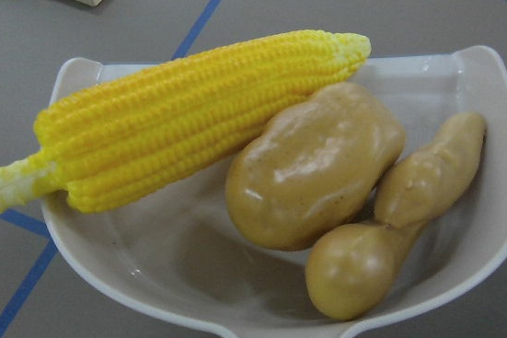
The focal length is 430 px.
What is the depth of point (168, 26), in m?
0.422
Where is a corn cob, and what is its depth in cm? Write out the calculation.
Position in the image: (128, 135)
Edges: (149, 67), (188, 175)
Apparent size = sqrt((188 - 149)^2 + (175 - 67)^2) = 115 px
Physical size ≈ 4.9 cm
Distance from the camera = focal length * physical size / apparent size = 430 * 4.9 / 115 = 18.3 cm
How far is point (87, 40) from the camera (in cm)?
41.4
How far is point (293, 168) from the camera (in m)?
0.174
